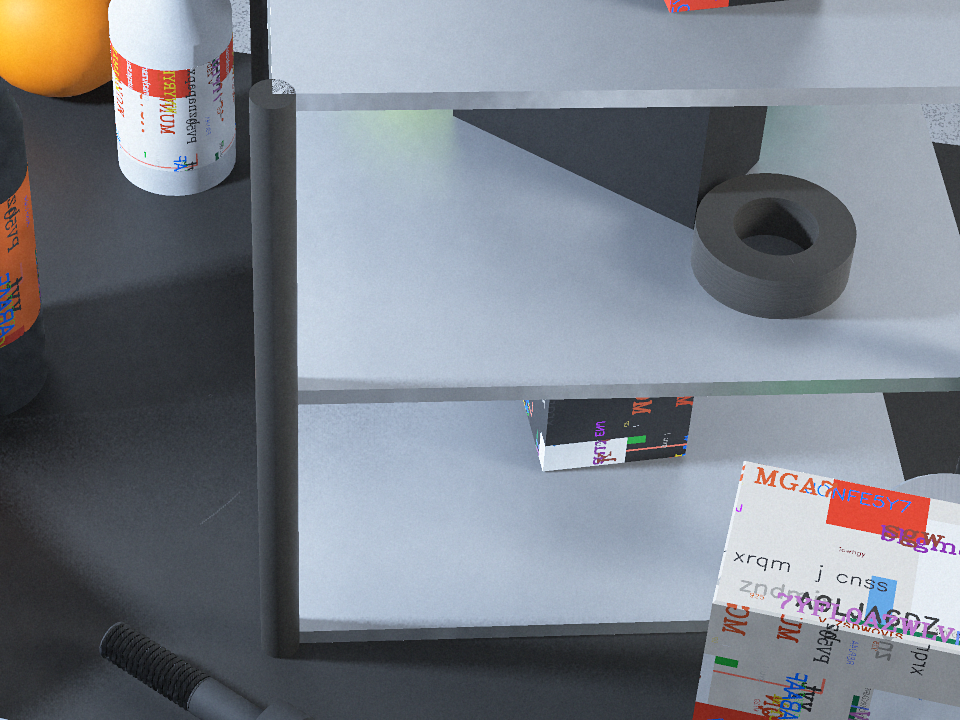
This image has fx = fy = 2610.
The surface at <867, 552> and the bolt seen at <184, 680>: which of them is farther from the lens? bolt seen at <184, 680>
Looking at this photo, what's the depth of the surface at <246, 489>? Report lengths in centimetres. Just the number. 108.0
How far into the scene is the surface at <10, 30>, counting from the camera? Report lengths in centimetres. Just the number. 120.2
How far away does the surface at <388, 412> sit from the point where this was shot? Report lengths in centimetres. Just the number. 110.4
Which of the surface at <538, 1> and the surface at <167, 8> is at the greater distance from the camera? surface at <167, 8>
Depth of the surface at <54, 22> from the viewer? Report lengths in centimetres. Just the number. 119.9
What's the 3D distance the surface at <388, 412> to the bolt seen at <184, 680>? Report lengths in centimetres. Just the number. 17.3
